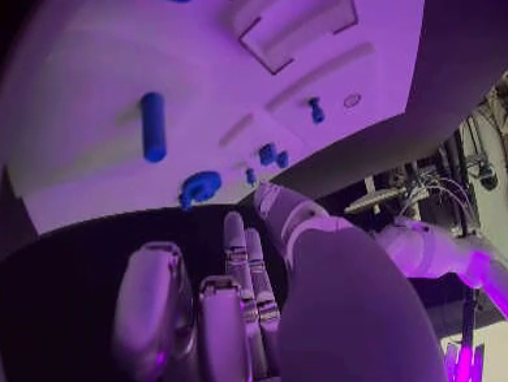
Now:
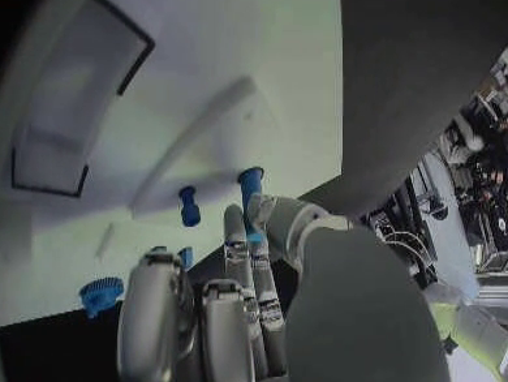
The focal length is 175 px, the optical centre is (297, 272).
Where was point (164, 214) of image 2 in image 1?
[290, 115]
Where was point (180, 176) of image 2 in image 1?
[315, 89]
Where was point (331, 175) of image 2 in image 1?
[397, 113]
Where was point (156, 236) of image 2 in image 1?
[273, 134]
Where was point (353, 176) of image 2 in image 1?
[412, 118]
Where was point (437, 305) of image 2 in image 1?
[473, 253]
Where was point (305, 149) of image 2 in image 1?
[386, 90]
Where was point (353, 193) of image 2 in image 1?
[409, 134]
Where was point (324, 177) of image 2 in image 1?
[392, 114]
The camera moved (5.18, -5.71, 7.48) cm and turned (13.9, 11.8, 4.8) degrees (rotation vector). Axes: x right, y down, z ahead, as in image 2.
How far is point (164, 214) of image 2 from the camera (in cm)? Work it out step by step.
Match in image 1: (290, 115)
Lens distortion: too large to triangulate
Depth ≈ 11.4 cm
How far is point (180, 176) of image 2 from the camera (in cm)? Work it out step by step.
Match in image 1: (315, 89)
Lens distortion: too large to triangulate
Depth ≈ 9.2 cm
